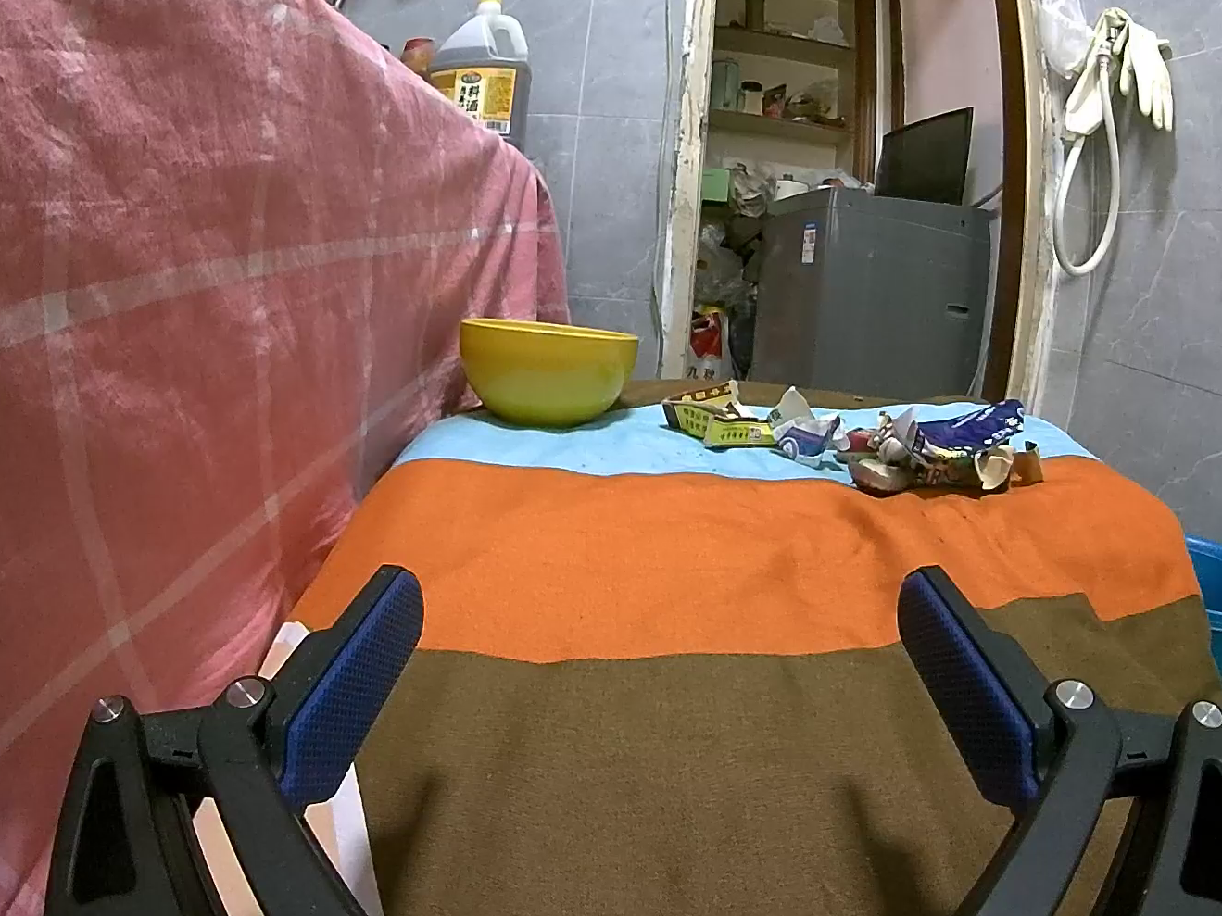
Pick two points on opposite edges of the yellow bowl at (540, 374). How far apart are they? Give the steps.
Real size ≈ 11.7 cm
Edges: (464, 366), (624, 384)
Size in pixels = √((624 − 464)² + (384 − 366)²) = 161 px
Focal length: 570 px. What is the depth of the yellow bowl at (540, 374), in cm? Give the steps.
Distance from the camera = focal length × real size / size in pixels = 570 × 11.7 / 161 = 41.4 cm
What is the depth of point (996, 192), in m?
1.22
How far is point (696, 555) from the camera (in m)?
0.23
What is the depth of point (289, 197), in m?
0.19
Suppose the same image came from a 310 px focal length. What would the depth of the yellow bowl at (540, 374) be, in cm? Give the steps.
Distance from the camera = focal length × real size / size in pixels = 310 × 11.7 / 161 = 22.5 cm
